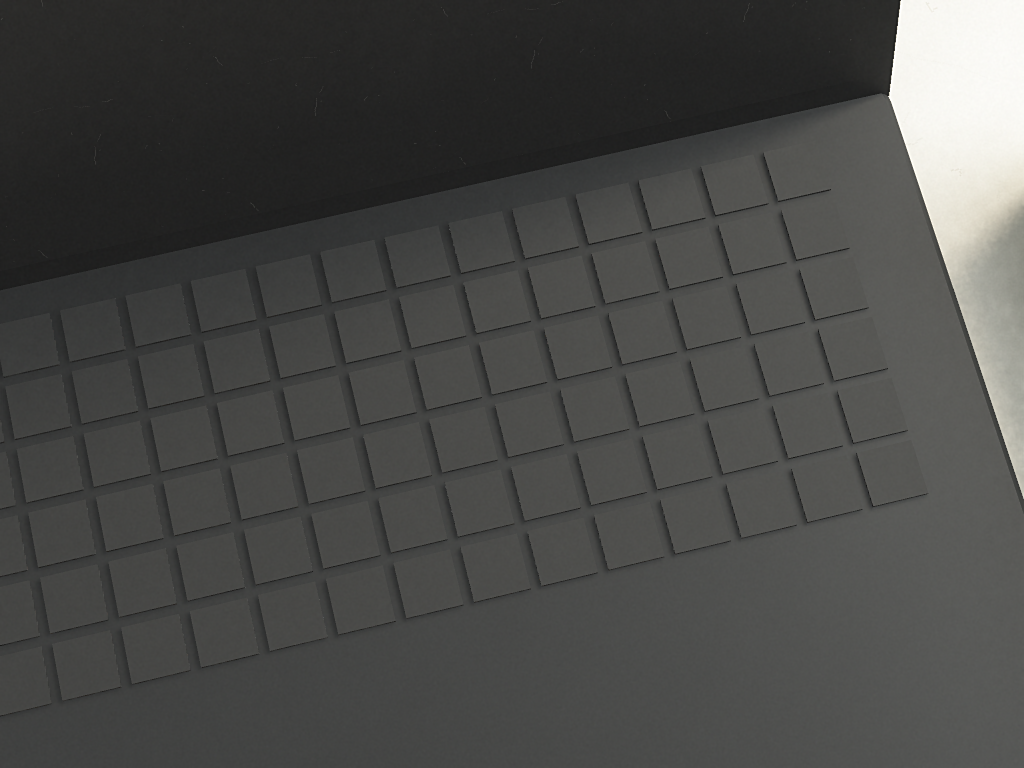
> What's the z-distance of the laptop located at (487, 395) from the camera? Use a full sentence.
From the lens, the laptop located at (487, 395) is about 0.624m away.
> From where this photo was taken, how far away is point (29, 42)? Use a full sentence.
From the viewpoint of this photo, point (29, 42) is 0.558m away.
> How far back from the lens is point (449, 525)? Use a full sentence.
Point (449, 525) lies at roughly 0.611m from the camera.
